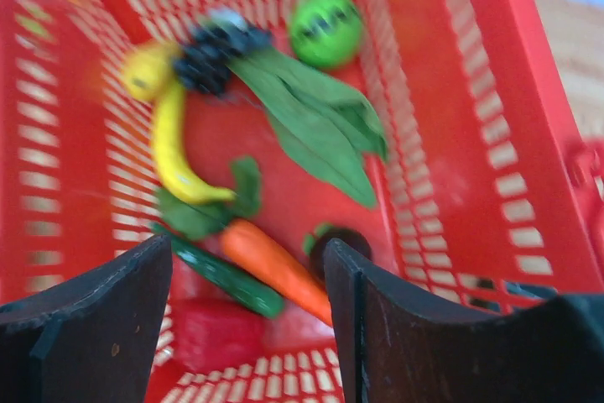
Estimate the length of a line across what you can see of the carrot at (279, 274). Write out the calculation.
Real size ~ 3.6 cm
Endpoints: (272, 286), (291, 256)
Size in the image = sqrt((291 - 272)**2 + (286 - 256)**2) = 36 px
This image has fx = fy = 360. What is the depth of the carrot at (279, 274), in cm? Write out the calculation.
Distance = focal length * real size / size in the image = 360 * 3.6 / 36 = 36.0 cm
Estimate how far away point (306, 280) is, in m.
0.361
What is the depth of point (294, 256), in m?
0.400
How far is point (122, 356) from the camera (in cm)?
9.7
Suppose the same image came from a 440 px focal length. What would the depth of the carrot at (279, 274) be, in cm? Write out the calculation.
Distance = focal length * real size / size in the image = 440 * 3.6 / 36 = 44.0 cm
